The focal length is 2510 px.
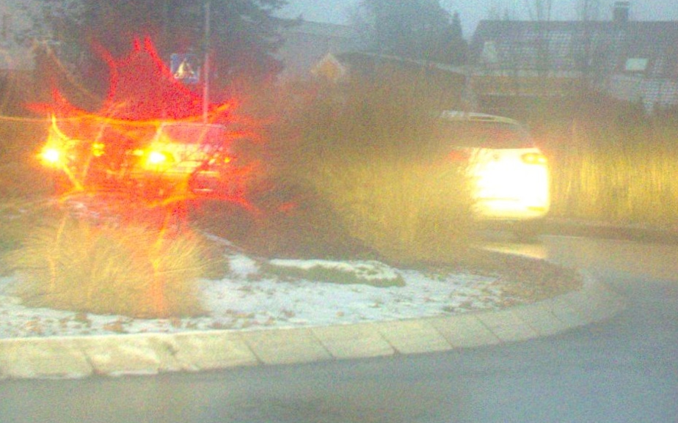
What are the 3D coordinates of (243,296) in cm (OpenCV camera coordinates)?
(-53, 47, 1412)

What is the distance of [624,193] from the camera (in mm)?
33909

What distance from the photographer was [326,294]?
48.3 feet

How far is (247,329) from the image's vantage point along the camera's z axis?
1310 centimetres

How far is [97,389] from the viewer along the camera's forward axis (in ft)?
39.9

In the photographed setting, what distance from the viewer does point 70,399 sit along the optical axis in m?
12.1

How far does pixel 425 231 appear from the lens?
18.0 meters

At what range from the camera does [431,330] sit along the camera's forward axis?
13849 millimetres

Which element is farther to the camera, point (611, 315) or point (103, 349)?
point (611, 315)

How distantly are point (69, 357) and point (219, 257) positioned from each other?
1.66 m

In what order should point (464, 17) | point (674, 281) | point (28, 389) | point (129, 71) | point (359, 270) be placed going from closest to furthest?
point (28, 389), point (359, 270), point (129, 71), point (674, 281), point (464, 17)

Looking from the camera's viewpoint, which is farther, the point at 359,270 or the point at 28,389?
the point at 359,270

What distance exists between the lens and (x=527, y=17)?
161 ft

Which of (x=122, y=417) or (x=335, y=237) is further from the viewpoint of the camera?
(x=335, y=237)

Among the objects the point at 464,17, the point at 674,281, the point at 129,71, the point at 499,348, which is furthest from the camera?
the point at 464,17

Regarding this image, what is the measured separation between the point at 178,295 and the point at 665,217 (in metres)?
20.0

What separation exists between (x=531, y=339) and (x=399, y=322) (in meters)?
1.10

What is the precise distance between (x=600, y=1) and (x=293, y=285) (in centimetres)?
3162

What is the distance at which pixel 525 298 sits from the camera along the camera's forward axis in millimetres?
15631

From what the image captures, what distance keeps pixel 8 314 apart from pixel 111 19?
11.0 meters

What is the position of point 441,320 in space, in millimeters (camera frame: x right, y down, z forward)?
(564, 599, 13978)

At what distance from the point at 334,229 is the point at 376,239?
2.02 metres

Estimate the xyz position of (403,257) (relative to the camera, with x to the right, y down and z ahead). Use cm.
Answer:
(46, 33, 1809)
